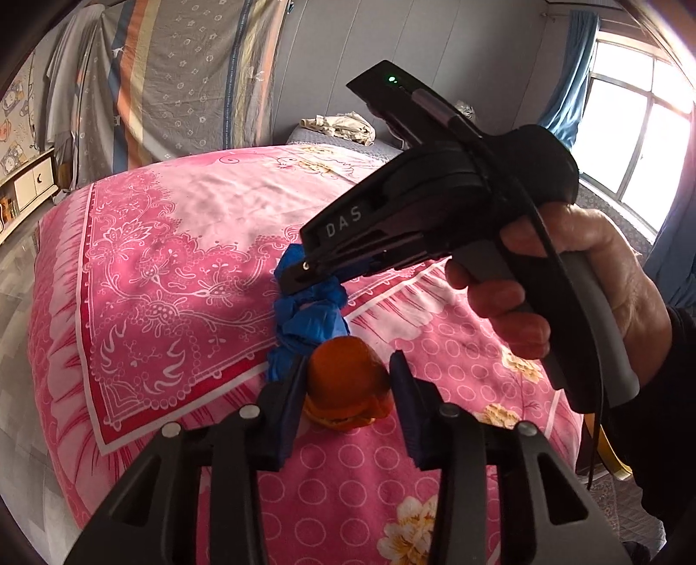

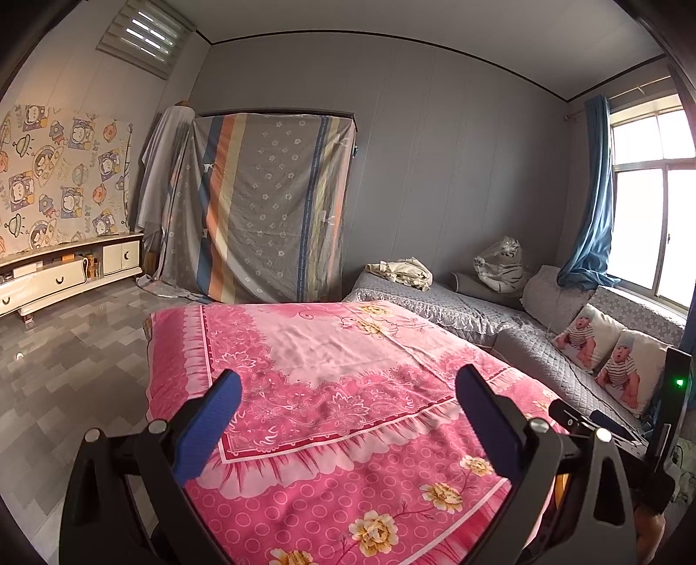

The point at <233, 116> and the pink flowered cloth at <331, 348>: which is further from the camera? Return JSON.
{"answer": "point at <233, 116>"}

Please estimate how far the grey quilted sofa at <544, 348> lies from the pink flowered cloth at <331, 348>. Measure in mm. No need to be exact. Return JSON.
{"answer_mm": 1282}

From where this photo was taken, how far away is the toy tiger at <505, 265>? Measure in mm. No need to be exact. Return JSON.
{"answer_mm": 2080}

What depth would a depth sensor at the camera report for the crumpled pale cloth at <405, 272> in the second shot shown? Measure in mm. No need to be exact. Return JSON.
{"answer_mm": 1945}

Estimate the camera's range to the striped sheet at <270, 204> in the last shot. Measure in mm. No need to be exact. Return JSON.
{"answer_mm": 1889}

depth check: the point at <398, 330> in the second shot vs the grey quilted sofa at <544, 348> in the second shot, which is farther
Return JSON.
{"answer": "grey quilted sofa at <544, 348> in the second shot"}

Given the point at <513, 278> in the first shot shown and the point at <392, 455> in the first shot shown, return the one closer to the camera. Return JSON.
{"answer": "point at <513, 278> in the first shot shown"}

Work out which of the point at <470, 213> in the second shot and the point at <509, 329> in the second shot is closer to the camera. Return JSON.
{"answer": "point at <509, 329> in the second shot"}

